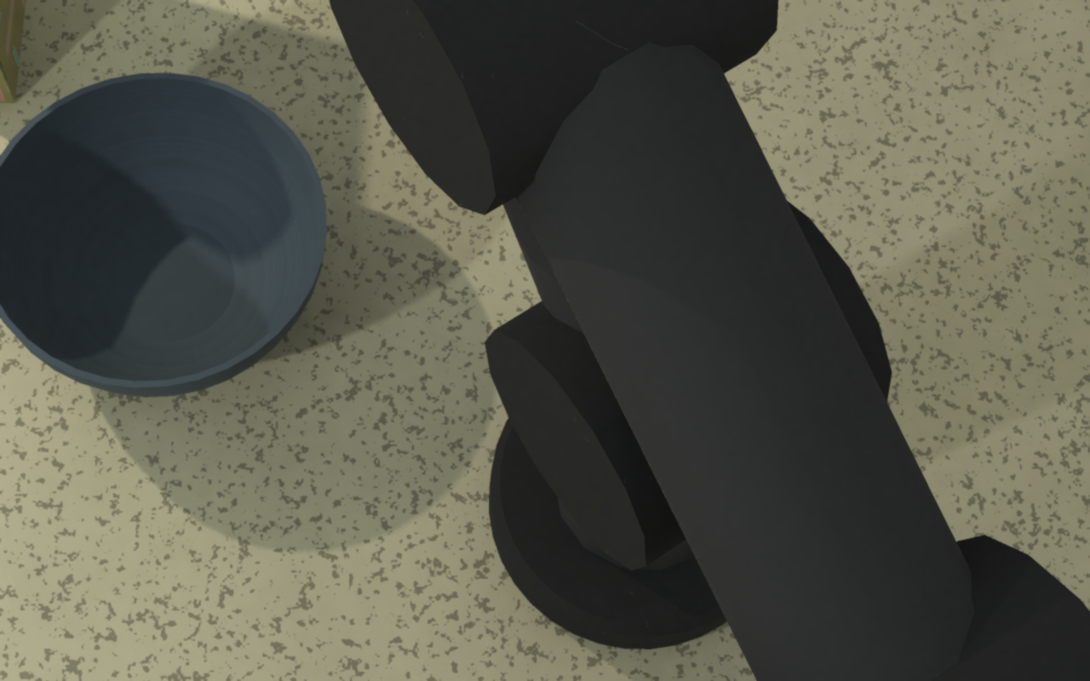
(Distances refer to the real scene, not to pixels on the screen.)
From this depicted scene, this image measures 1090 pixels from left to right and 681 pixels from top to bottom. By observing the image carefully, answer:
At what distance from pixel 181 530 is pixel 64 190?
17.3 centimetres

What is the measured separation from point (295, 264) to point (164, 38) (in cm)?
15.7

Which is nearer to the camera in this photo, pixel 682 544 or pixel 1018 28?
pixel 682 544

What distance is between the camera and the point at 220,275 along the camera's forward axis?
0.891 metres

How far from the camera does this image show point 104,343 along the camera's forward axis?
0.870 metres

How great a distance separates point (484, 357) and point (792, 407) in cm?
32.6

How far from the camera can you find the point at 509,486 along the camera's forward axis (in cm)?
82.8

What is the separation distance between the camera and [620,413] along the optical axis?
2.097 ft

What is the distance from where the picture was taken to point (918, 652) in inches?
22.90

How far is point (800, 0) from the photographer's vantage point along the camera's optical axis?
38.35 inches

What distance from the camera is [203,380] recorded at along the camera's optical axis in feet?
2.650

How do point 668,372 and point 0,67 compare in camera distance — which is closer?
point 668,372

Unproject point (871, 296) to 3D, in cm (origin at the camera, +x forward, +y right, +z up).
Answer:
(91.3, 16.2, 2.2)

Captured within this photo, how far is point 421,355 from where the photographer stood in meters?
0.886

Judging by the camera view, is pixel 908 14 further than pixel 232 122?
Yes

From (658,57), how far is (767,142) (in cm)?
36.8

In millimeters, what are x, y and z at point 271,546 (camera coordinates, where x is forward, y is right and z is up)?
(847, -126, -94)
